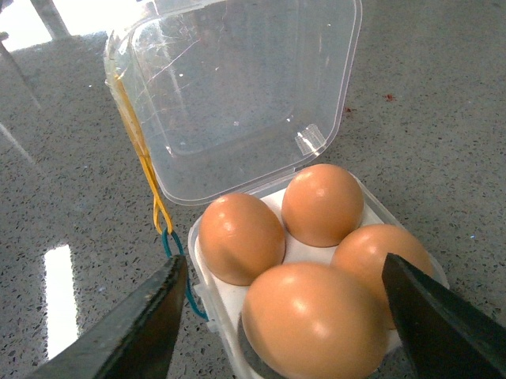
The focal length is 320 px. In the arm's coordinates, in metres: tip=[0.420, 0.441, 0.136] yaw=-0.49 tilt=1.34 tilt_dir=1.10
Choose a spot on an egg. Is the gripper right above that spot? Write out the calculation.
Egg: pixel (313, 324)
Spot straight below the gripper: (279, 286)
Offset right in the image: about 0.010 m
Offset up in the image: about -0.014 m
Image right, in the arm's axes = (cos(yaw), sin(yaw)) = (cos(-0.49), sin(-0.49)) = (0.882, -0.471)
Image up, in the arm's axes = (-sin(yaw), cos(yaw)) = (0.471, 0.882)
Move = offset right * image right + offset up * image up = 0.010 * (0.882, -0.471) + (-0.014) * (0.471, 0.882) = (0.002, -0.017) m
New position = tip + move = (0.420, 0.441) + (0.002, -0.017) = (0.422, 0.424) m
Distance to move = sqrt(0.002^2 + (-0.017)^2) = 0.017 m
Lined up (within 0.02 m)? 0.017 < 0.02, so yes
